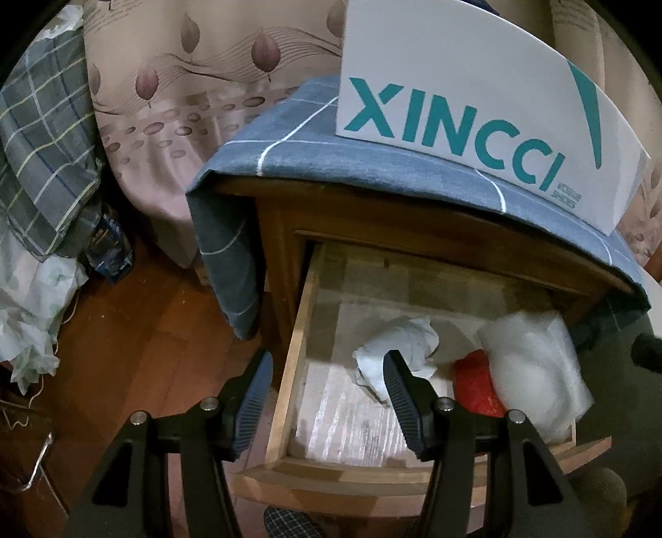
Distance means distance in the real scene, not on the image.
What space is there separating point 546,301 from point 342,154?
1.224 ft

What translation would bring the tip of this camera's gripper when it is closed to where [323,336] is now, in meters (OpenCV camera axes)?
(-0.004, 0.027, 0.172)

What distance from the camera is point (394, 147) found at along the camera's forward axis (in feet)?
0.467

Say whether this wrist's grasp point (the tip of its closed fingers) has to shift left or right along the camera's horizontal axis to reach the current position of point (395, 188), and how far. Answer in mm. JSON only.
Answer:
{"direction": "right", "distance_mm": 32}

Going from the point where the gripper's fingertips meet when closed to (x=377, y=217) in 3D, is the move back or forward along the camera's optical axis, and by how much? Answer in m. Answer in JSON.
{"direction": "forward", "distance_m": 0.049}

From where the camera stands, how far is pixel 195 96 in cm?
33.4

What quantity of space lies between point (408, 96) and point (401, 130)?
0.079 ft

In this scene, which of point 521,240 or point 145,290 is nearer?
point 521,240

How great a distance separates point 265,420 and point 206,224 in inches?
16.88

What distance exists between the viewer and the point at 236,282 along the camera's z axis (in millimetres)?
250

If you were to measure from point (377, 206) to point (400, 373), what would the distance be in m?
0.092

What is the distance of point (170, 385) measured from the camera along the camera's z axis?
470 mm

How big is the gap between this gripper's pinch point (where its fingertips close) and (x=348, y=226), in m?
0.105

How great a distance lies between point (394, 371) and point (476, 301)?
31.6 centimetres

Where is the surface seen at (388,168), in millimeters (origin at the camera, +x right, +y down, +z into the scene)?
(29, -56, 110)

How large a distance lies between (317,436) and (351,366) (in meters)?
0.090

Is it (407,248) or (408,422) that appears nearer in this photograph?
(408,422)

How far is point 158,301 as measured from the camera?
1.962 feet

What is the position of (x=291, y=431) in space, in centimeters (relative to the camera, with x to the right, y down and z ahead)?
(-3.8, 15.1, 23.2)

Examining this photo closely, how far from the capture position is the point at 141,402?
0.431 meters

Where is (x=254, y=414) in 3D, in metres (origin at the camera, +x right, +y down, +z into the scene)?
(-0.029, 0.052, 0.090)

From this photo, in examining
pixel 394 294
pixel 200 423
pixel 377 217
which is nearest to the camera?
pixel 200 423

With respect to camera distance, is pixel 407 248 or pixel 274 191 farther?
pixel 407 248

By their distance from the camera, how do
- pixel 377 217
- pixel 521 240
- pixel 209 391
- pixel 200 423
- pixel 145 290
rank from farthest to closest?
pixel 145 290 → pixel 209 391 → pixel 377 217 → pixel 521 240 → pixel 200 423

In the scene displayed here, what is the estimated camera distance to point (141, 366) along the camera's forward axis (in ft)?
1.588

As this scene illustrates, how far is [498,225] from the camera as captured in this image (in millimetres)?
130

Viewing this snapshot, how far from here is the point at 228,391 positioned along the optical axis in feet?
0.286
